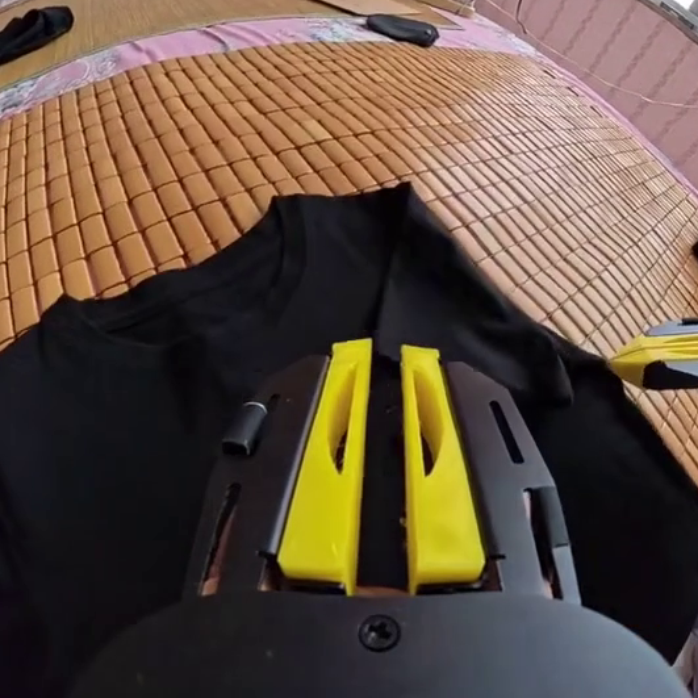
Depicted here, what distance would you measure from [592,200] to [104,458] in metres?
0.672

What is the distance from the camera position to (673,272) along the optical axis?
454mm

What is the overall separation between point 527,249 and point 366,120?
0.865ft

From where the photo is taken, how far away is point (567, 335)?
33.4 centimetres

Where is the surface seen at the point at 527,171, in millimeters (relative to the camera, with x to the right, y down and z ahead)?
(254, -259, 459)

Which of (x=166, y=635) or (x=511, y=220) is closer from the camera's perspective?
(x=166, y=635)

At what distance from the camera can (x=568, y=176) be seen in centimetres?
49.1

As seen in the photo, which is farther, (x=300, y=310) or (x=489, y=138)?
(x=489, y=138)

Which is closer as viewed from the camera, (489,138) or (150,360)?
(150,360)

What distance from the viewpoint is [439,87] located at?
1.730ft

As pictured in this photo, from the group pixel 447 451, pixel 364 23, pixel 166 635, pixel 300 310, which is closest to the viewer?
pixel 166 635

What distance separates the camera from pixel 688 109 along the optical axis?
868mm

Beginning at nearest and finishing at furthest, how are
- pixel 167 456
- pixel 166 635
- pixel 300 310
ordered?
pixel 166 635, pixel 167 456, pixel 300 310

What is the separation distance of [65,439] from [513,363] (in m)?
0.343

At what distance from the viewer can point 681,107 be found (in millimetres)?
886

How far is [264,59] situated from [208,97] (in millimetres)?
160

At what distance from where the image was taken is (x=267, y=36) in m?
0.516

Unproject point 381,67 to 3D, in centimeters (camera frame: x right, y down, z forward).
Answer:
(4.4, -48.2, 52.6)

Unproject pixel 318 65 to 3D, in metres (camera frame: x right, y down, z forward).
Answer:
(-0.059, -0.443, 0.482)

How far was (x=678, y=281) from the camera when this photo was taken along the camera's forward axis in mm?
447

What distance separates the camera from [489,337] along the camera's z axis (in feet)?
0.986

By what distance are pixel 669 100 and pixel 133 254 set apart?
183.0 centimetres

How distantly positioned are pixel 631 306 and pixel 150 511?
53.7 cm
